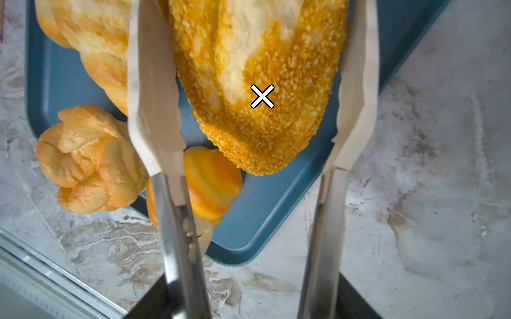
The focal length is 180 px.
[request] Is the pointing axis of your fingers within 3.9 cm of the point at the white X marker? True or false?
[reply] False.
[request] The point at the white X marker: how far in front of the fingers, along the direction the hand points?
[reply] Close to 1.8 cm.
